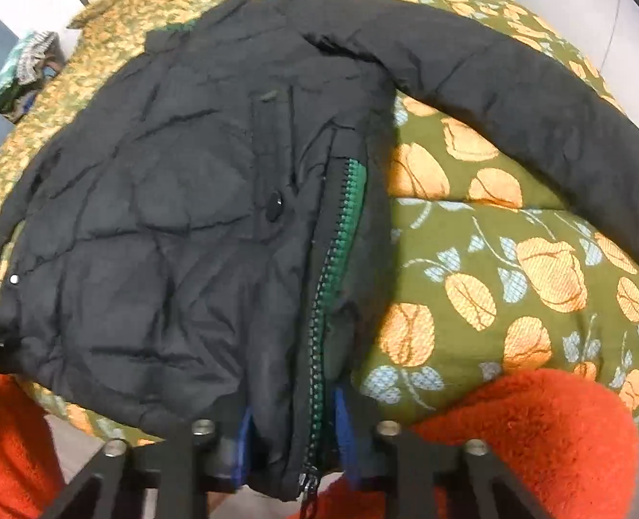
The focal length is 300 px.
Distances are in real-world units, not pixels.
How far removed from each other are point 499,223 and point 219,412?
0.174 meters

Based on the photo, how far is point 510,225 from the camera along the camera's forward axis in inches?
6.06

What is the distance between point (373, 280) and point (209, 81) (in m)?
0.271

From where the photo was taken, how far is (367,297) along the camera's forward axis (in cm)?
11.2

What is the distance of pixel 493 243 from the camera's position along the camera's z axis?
14.7cm

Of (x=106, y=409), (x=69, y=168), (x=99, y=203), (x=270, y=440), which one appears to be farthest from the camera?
(x=69, y=168)

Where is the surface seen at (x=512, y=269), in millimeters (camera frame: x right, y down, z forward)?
(104, 2, 136)

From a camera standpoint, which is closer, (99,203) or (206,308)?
(206,308)

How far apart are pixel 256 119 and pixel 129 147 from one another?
5.60 inches

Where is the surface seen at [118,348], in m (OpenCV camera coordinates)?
(-0.111, 0.047, 0.132)

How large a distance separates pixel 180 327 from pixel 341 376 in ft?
0.274

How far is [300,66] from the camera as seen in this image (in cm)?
21.9

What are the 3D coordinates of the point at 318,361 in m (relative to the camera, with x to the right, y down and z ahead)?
(0.000, 0.034, 0.095)

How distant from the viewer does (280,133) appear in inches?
6.54

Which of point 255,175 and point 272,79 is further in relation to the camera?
point 272,79

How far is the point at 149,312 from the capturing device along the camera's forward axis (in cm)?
14.3

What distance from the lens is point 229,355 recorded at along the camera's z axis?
11.2 cm

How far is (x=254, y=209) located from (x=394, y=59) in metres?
0.170

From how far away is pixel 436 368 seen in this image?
11.9cm

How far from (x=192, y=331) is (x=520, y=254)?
0.586 feet

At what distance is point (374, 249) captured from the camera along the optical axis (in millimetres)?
117

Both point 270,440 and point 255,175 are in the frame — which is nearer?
point 270,440

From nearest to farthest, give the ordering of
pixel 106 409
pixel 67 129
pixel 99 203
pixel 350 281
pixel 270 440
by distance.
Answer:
pixel 270 440 → pixel 350 281 → pixel 106 409 → pixel 99 203 → pixel 67 129
